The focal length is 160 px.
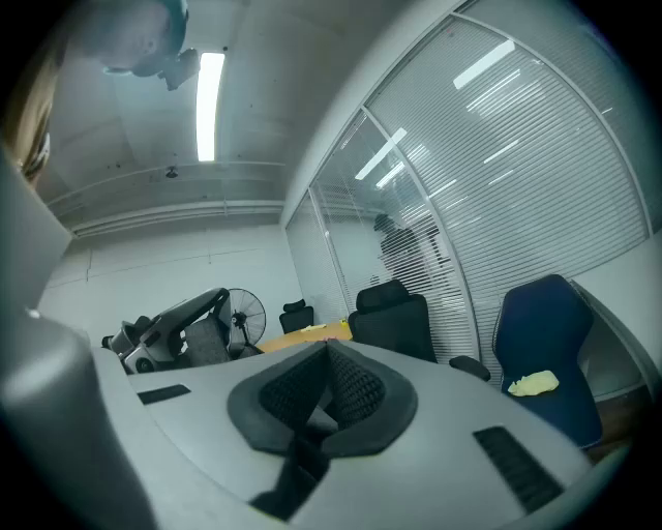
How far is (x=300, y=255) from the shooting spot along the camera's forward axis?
2301 mm

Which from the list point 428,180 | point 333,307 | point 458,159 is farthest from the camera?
point 333,307

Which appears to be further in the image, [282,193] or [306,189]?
[282,193]

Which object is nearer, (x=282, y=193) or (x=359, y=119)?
(x=359, y=119)

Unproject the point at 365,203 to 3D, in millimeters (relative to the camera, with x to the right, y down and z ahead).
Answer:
(283, -460, 1199)

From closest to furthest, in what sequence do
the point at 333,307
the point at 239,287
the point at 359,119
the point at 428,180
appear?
the point at 428,180, the point at 359,119, the point at 333,307, the point at 239,287

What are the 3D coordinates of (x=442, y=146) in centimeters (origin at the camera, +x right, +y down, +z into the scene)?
(62.5, -63.8, 64.6)

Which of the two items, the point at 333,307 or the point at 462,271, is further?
the point at 333,307

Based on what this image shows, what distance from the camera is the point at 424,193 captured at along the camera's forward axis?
80.4 centimetres

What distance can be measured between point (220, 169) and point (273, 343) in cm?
275.0

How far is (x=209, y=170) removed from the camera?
6.515 feet

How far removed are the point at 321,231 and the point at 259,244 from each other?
140.4 centimetres

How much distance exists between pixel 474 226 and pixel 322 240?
1.413 metres

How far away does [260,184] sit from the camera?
2.542 m

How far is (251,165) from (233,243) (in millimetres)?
1416

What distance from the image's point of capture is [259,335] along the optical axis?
1.739 meters

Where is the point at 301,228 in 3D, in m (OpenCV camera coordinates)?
(-0.409, -0.457, 2.163)

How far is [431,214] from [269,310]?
7.822 feet

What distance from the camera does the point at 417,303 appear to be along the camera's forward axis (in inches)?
34.79

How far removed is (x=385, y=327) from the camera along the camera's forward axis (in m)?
0.906

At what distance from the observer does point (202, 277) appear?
2010 millimetres

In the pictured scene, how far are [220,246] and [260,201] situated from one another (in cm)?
100.6

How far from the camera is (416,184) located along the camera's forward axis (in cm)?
83.4
